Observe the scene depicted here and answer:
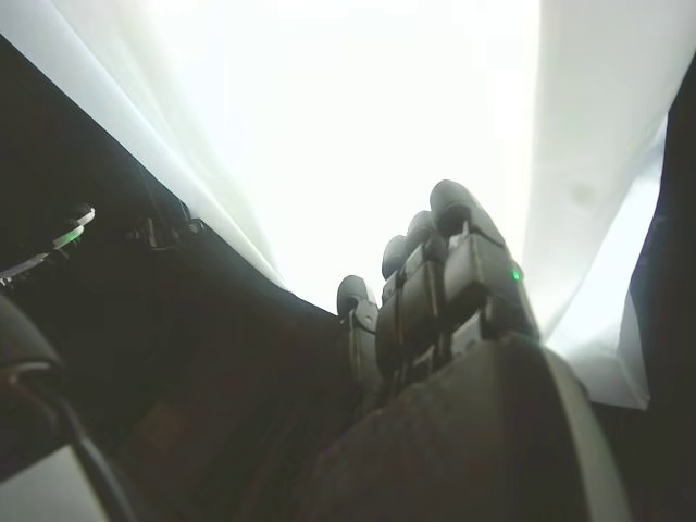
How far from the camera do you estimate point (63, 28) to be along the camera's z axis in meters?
0.360
